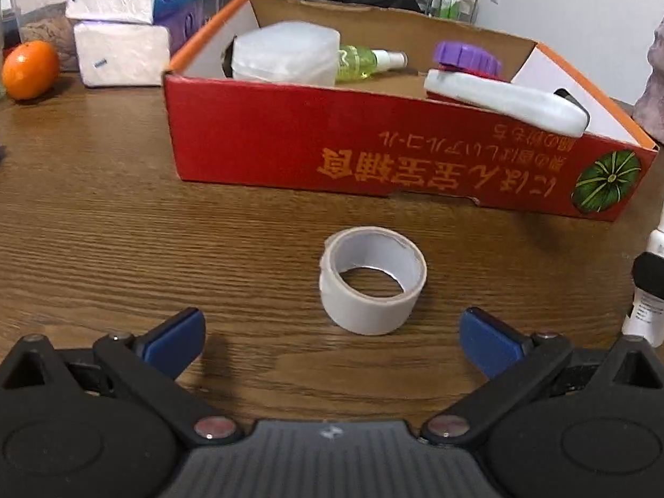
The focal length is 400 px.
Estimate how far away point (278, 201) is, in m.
0.233
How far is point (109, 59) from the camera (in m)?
0.306
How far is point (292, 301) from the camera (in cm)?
18.2
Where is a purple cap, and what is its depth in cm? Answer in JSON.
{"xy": [452, 53], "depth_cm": 27.3}
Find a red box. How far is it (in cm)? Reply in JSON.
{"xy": [376, 135], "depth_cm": 21.2}
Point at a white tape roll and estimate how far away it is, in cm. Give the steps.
Position in the image: (366, 246)
Endpoints: (355, 333), (384, 228)
Apparent span = √((384 - 355)² + (333 - 228)²) = 109 px
Actual span ≈ 5.0 cm
Distance from the camera = focal length × actual span / apparent span = 400 × 5.0 / 109 = 18.3 cm
